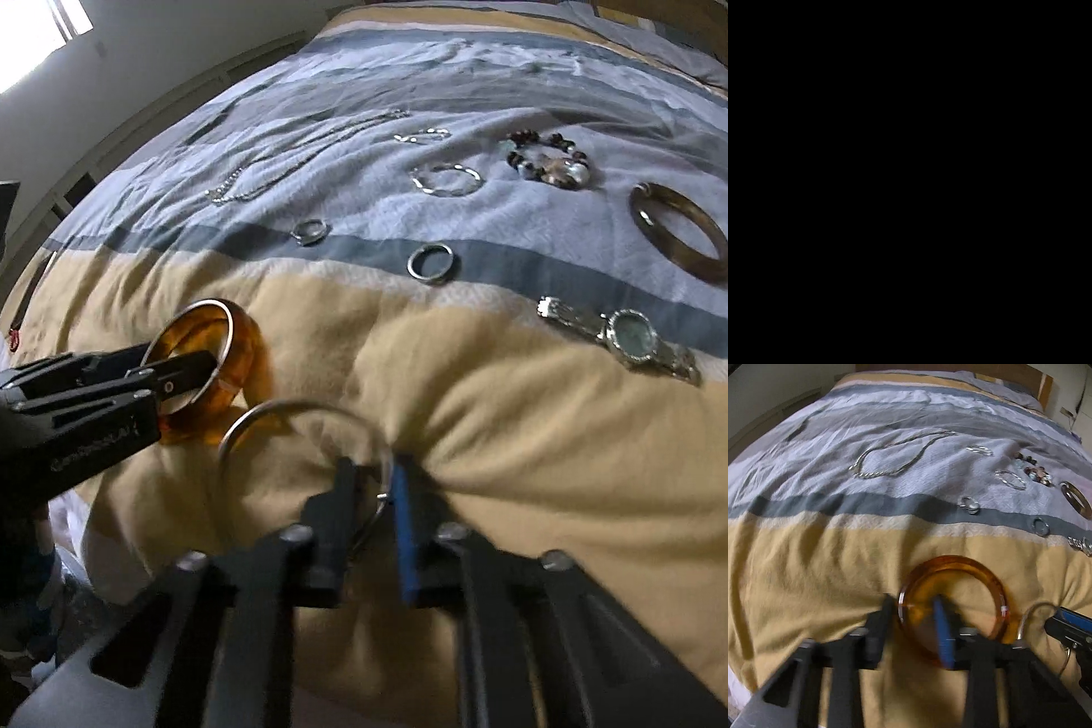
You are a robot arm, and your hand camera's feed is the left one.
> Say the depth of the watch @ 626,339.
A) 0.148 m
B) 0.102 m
B)
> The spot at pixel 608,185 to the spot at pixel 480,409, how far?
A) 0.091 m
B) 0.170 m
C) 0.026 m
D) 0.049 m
B)
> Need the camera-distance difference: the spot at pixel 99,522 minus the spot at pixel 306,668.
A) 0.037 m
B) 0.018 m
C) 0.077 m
A)
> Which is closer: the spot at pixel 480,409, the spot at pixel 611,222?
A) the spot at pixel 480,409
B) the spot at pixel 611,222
A)
